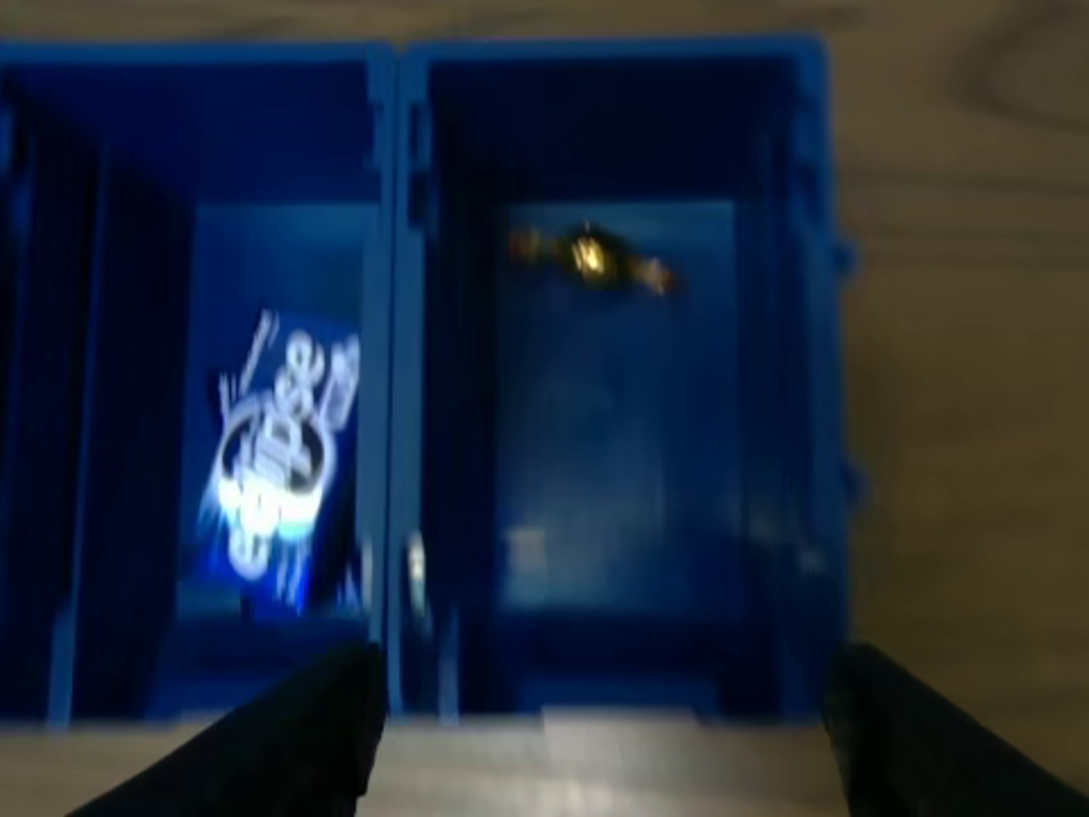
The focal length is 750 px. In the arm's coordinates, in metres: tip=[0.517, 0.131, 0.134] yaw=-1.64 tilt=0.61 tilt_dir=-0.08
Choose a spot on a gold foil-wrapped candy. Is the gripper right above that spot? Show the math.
Gold foil-wrapped candy: pixel (588, 253)
Where the gripper would land: (612, 560)
Error right in the image ≈ -0.010 m
Error up in the image ≈ 0.102 m
Image right, in the arm's axes = (cos(yaw), sin(yaw)) = (cos(-1.64), sin(-1.64)) = (-0.069, -0.998)
Image up, in the arm's axes = (-sin(yaw), cos(yaw)) = (0.998, -0.069)
Move = error right × image right + error up × image up = -0.010 × (-0.069, -0.998) + 0.102 × (0.998, -0.069) = (0.102, 0.003) m
Target = tip + move = (0.517, 0.131) + (0.102, 0.003) = (0.619, 0.134) m
Length of the move = √(0.102² + 0.003²) = 0.102 m
Lined up (within 0.02 m)? 0.102 ≥ 0.02, so no
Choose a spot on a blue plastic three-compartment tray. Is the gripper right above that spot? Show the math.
Blue plastic three-compartment tray: pixel (588, 518)
Where the gripper would land: (612, 560)
Error right in the image ≈ -0.008 m
Error up in the image ≈ 0.013 m
Image right, in the arm's axes = (cos(yaw), sin(yaw)) = (cos(-1.64), sin(-1.64)) = (-0.069, -0.998)
Image up, in the arm's axes = (-sin(yaw), cos(yaw)) = (0.998, -0.069)
Move = error right × image right + error up × image up = -0.008 × (-0.069, -0.998) + 0.013 × (0.998, -0.069) = (0.014, 0.007) m
Target = tip + move = (0.517, 0.131) + (0.014, 0.007) = (0.531, 0.138) m
Length of the move = √(0.014² + 0.007²) = 0.016 m
Lined up (within 0.02 m)? 0.016 < 0.02, so yes
